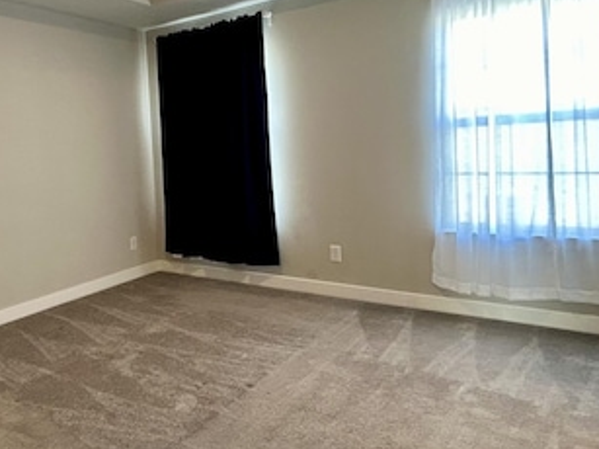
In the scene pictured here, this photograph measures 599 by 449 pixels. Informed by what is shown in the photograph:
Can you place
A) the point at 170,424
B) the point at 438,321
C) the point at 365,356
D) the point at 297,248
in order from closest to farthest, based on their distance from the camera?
the point at 170,424 → the point at 365,356 → the point at 438,321 → the point at 297,248

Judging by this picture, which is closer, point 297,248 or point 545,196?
point 545,196

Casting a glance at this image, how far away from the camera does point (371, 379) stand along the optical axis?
2.78 m

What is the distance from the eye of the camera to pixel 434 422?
2.41 metres

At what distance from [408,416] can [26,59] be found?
133 inches

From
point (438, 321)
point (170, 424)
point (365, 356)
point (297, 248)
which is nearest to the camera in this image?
point (170, 424)

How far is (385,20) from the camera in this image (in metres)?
3.70

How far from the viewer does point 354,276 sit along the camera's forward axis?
414cm

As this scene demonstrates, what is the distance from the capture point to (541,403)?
2628 mm

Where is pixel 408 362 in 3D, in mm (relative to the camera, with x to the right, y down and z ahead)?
(524, 703, 3009)

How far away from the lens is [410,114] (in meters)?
3.73

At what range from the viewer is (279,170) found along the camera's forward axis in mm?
4262

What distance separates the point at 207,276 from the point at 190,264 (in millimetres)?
226

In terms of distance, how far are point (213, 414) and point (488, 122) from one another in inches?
93.5

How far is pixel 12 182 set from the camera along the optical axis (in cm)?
341

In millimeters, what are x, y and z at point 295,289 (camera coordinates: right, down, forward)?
(-82, 509, 4350)

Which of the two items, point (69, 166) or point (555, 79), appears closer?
point (555, 79)

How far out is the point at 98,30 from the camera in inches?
161

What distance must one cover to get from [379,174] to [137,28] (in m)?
2.59

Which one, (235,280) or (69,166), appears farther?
(235,280)

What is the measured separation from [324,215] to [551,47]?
1793mm

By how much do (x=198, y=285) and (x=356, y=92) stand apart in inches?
80.7

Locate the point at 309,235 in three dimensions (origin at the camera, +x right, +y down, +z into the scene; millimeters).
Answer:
(31, 64, 4246)
